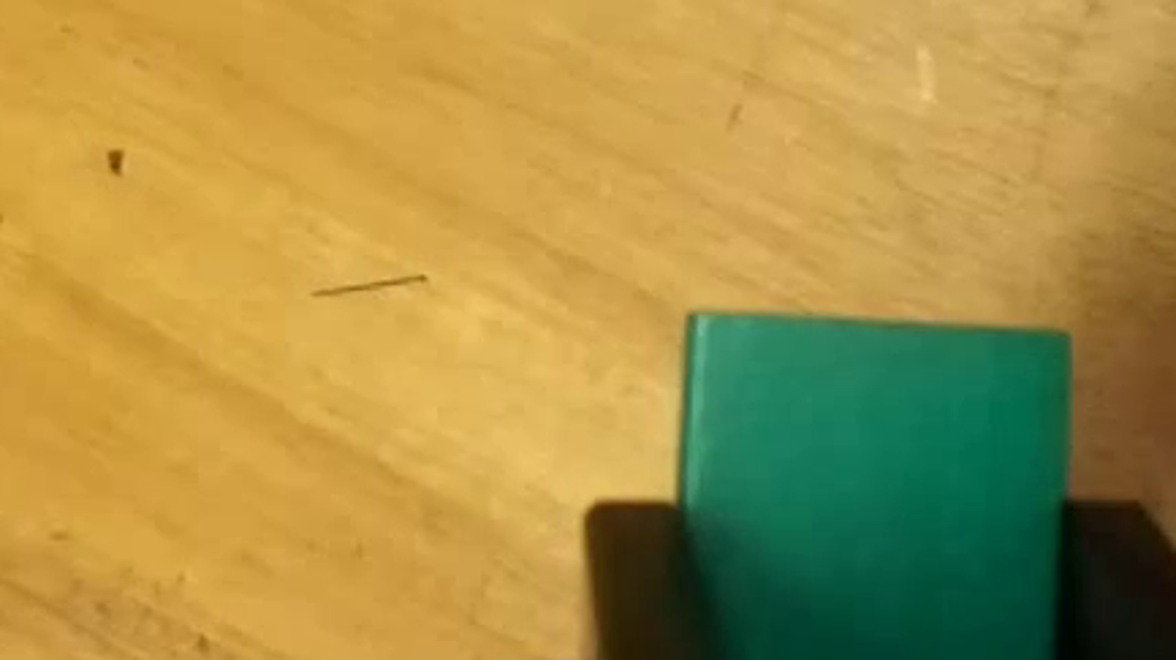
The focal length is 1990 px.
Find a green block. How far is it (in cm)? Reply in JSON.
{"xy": [865, 430], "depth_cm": 16.6}
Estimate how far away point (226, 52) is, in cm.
36.8
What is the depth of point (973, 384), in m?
0.167
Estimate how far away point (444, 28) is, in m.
0.354
